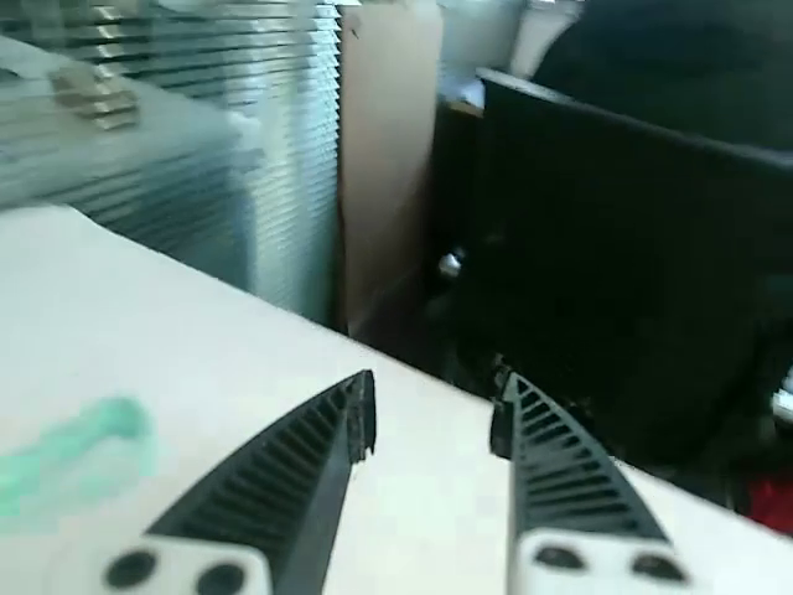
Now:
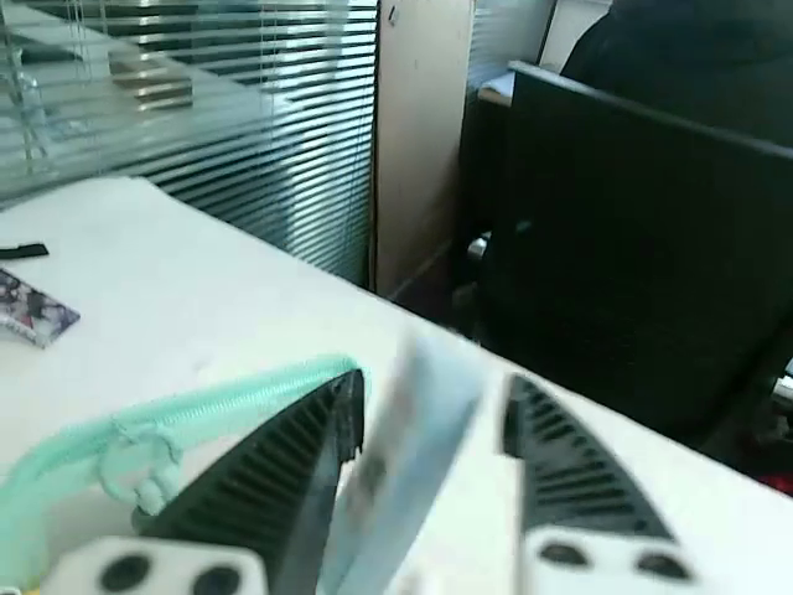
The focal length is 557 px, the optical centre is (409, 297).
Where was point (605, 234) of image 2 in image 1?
[586, 252]
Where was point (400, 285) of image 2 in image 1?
[373, 306]
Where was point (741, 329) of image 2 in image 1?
[734, 349]
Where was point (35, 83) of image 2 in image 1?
out of view
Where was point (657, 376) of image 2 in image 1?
[646, 400]
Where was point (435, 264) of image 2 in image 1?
[409, 281]
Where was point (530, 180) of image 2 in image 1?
[505, 196]
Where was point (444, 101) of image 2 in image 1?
[412, 113]
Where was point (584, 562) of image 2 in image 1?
on the gripper
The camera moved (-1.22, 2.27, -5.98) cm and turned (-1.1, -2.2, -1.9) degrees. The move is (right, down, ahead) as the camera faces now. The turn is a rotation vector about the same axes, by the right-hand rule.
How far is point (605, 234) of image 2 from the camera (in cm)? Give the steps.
Same point in image 1: (586, 252)
Lens distortion: small
Corrected for the turn = (586, 252) rotated by (1.1, 2.2, 1.9) degrees = (612, 247)
Shift in y = 247 - 234 = 13 px
Pixels from centre = 247 - 297 = -50 px
Depth = (focal length * move down - pixels from centre * move ahead) / shift = (557 * 2.27 - (-50) * (-5.98)) / 13 = (1264.39 - 299) / 13 = 965.39 / 13 = 74.3 cm
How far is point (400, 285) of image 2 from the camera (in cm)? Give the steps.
Same point in image 1: (373, 306)
Lens distortion: small
Corrected for the turn = (373, 306) rotated by (1.1, 2.2, 1.9) degrees = (394, 294)
Shift in y = 294 - 285 = 9 px, too small to triangulate
Estimated depth ~ 135.4 cm
